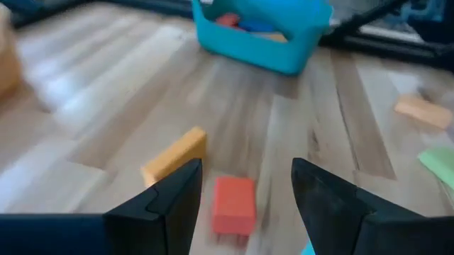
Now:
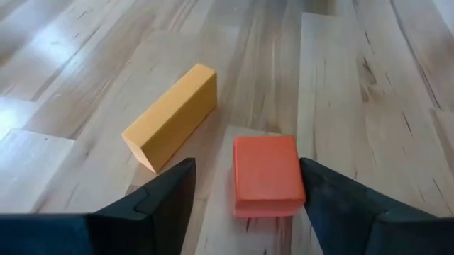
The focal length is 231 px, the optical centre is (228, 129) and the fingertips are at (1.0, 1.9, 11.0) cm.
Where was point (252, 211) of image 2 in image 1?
[225, 227]
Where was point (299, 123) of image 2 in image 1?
[261, 173]
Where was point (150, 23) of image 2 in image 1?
[162, 93]
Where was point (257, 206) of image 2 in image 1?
[229, 223]
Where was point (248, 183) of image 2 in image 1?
[224, 206]
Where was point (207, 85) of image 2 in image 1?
[200, 141]
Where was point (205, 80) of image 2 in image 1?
[199, 138]
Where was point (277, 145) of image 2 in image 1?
[244, 184]
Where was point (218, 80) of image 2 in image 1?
[208, 138]
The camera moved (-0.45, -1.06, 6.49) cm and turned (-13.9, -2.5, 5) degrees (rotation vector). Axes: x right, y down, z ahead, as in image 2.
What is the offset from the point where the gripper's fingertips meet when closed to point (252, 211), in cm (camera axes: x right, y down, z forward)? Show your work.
Match in image 1: (225, 227)
Lens distortion: small
With the camera's turn undone = (225, 227) rotated by (13.9, 2.5, -5) degrees = (241, 166)
Parallax in y = 166 - 211 = -45 px
Pixels from centre = 166 - 129 = 37 px
Depth = (focal length · move down - pixels from centre · move ahead) / parallax = (231 · (-1.06) - 37 · 6.49) / (-45) = (-244.86 - 240.13) / (-45) = -484.99 / (-45) = 10.8 cm
Right of the camera = (x - centre x) · depth / focal length = (252 - 228) · 10.8 / 231 = 1.1 cm
Down from the camera = (y - centre y) · depth / focal length = (211 - 129) · 10.8 / 231 = 3.8 cm
Offset = (right, down, depth) - fingertips = (1.1, 3.8, 10.8) - (1.0, 1.9, 11.0) = (0.1, 1.9, -0.2) cm
Between the fingers? maybe
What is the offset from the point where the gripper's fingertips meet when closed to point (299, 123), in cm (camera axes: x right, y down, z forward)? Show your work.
Match in image 1: (261, 173)
Lens distortion: small
With the camera's turn undone = (261, 173) rotated by (13.9, 2.5, -5) degrees = (272, 113)
Parallax in x = 272 - 299 = -27 px
Pixels from centre = 272 - 228 = 44 px
Depth = (focal length · move right - pixels from centre · move ahead) / parallax = (231 · (-0.45) - 44 · 6.49) / (-27) = (-103.95 - 285.56) / (-27) = -389.51 / (-27) = 14.4 cm
Right of the camera = (x - centre x) · depth / focal length = (299 - 228) · 14.4 / 231 = 4.4 cm
Down from the camera = (y - centre y) · depth / focal length = (123 - 129) · 14.4 / 231 = -0.4 cm
Offset = (right, down, depth) - fingertips = (4.4, -0.4, 14.4) - (1.0, 1.9, 11.0) = (3.4, -2.3, 3.4) cm
Between the fingers? no
